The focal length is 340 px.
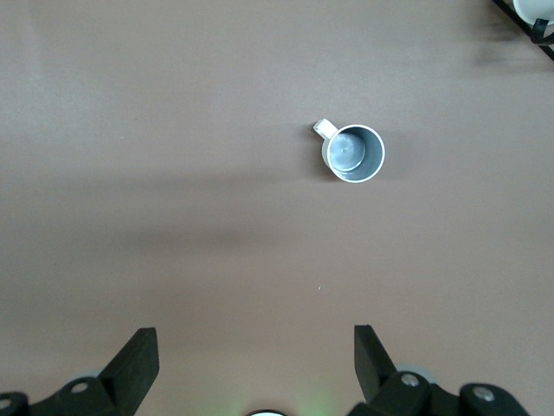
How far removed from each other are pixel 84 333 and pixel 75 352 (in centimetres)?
4.9

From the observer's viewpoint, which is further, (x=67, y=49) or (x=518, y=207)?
(x=518, y=207)

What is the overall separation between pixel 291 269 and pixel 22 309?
52.5 cm

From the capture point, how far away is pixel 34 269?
2.044 ft

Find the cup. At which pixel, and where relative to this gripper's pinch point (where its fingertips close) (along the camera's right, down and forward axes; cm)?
[353,153], offset (13.3, -15.1, 38.5)

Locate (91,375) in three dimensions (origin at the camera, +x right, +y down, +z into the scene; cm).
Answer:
(-38.2, 33.8, 67.4)

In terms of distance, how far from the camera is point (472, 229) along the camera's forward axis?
59.4 centimetres

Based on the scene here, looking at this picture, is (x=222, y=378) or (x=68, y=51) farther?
(x=222, y=378)

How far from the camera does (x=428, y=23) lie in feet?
1.71

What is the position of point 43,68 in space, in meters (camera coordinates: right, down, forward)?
(-0.385, -0.231, 0.542)

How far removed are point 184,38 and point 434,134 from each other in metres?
0.44

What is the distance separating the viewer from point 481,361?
2.149 feet

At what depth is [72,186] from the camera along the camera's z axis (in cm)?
58.7

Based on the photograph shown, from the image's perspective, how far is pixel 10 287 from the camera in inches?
24.88

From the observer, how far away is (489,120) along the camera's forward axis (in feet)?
1.81

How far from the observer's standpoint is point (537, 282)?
2.018 feet

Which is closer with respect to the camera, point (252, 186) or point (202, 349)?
point (252, 186)

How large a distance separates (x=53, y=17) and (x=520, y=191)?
0.82 m
